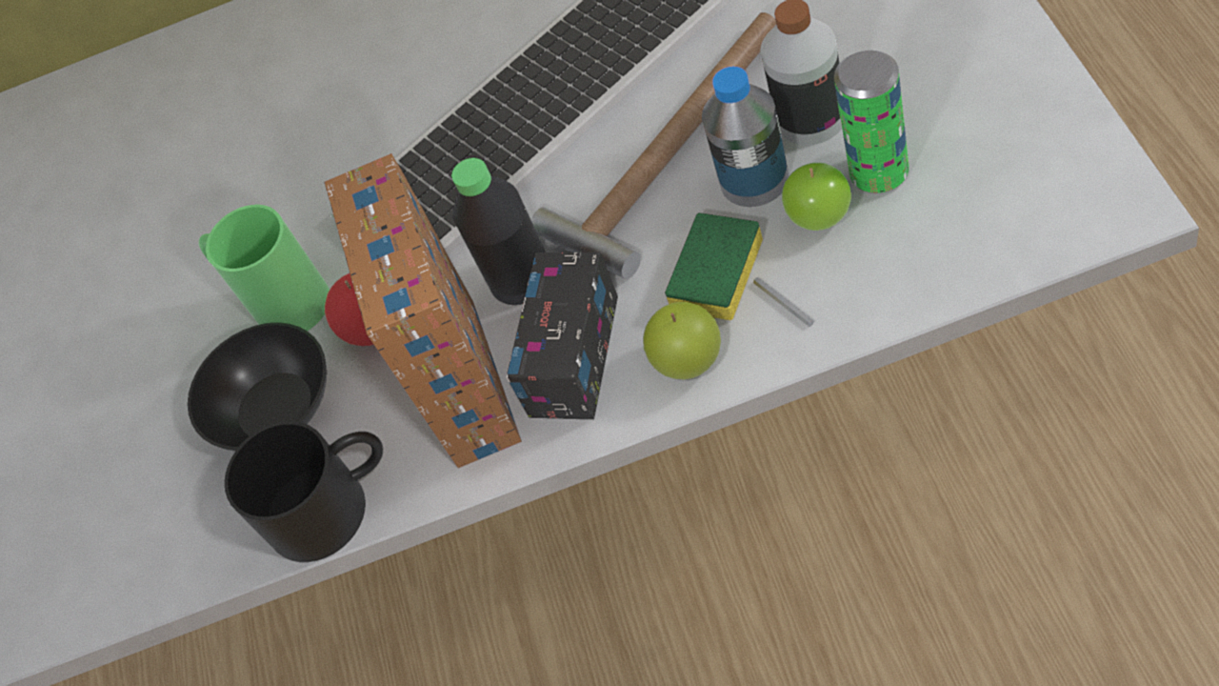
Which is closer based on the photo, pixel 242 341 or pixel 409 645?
pixel 242 341

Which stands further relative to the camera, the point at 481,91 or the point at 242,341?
the point at 481,91

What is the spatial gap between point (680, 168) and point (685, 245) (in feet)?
0.38

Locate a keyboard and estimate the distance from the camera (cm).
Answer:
[548,96], 144.2 cm

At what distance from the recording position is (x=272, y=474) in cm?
126.0

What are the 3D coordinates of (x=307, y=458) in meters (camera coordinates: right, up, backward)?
(-0.262, -0.100, -1.266)

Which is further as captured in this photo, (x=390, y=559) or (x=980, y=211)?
(x=390, y=559)

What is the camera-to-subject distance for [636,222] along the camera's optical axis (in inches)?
53.19

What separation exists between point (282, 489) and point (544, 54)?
0.51 meters

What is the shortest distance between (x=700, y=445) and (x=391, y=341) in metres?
1.05

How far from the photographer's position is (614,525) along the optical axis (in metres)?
2.06

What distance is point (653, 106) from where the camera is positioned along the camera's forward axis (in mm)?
1425

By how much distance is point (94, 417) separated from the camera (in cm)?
137.7

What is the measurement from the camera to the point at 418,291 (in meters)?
1.09

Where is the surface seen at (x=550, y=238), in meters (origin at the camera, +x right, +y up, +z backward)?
(-0.054, 0.096, -1.344)

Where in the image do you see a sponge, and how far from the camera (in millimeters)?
[715, 264], 1270 millimeters

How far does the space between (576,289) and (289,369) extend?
0.29 meters

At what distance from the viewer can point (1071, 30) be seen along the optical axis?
2.35 m

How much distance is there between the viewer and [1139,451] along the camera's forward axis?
193.3 centimetres
